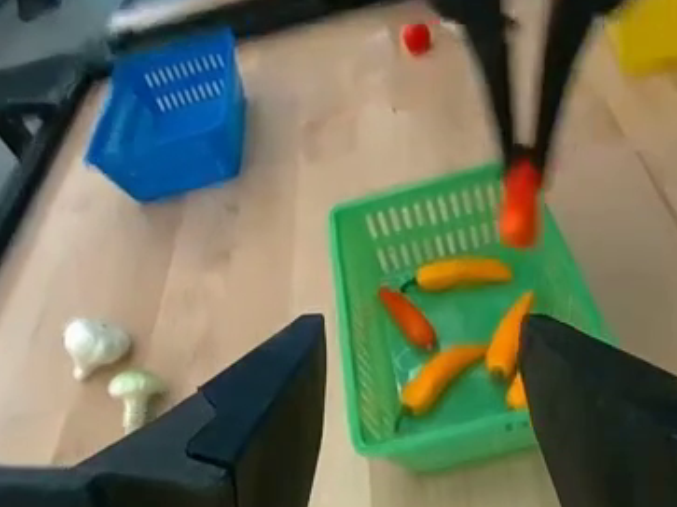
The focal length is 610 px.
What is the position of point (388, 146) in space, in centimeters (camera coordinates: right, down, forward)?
(3.9, -8.2, 46.2)

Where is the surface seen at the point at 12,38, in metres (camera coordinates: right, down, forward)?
(-1.838, -1.216, 3.471)

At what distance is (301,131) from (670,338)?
326mm

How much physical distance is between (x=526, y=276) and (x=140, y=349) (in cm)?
24.5

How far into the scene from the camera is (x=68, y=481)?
0.037 m

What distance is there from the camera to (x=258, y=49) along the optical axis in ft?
2.075

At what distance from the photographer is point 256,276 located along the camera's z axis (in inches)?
16.10

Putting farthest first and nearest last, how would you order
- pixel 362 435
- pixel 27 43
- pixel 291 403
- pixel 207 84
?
1. pixel 27 43
2. pixel 207 84
3. pixel 362 435
4. pixel 291 403

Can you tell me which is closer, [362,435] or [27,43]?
[362,435]

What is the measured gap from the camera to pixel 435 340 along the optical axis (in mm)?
325

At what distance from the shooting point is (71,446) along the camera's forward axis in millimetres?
359

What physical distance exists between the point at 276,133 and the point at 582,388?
0.462m

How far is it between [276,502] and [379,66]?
0.511 metres

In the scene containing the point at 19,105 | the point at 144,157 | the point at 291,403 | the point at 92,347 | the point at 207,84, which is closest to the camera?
the point at 291,403

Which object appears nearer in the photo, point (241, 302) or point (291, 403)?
point (291, 403)

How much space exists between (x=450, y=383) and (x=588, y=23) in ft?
0.603

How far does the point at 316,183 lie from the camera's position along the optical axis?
45.5 centimetres

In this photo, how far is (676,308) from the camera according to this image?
30.2 cm

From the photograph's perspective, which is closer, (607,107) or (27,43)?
(607,107)

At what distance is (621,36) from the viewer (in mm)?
414

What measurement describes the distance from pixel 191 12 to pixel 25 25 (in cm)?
346.5

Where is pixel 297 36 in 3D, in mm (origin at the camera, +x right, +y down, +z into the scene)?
(-42, -226, 628)

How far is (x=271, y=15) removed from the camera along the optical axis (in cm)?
64.0
